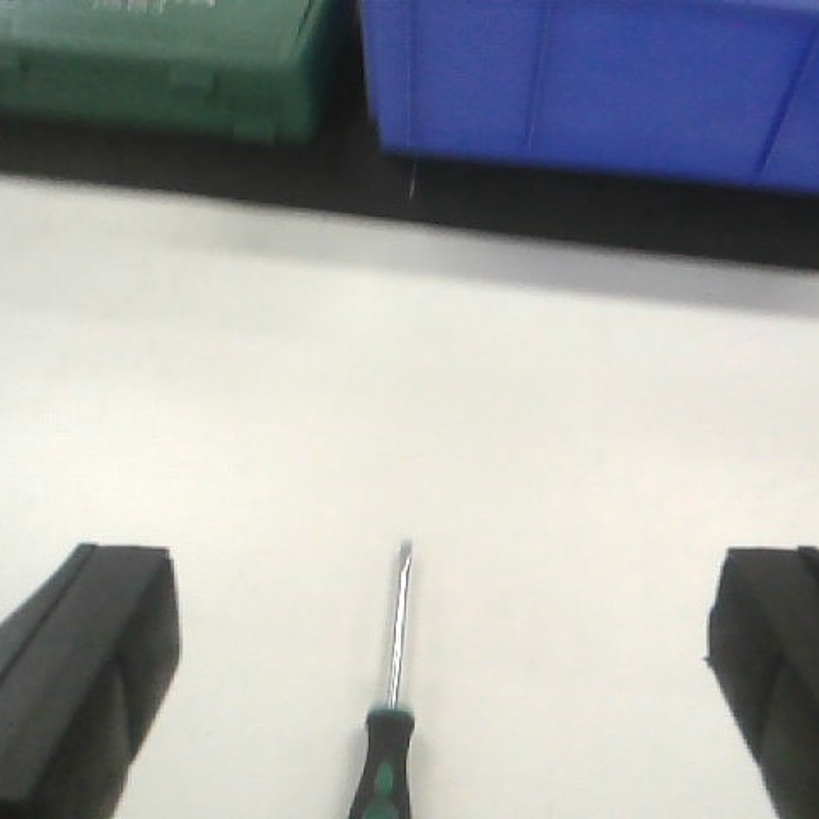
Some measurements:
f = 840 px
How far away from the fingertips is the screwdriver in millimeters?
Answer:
Around 333 mm.
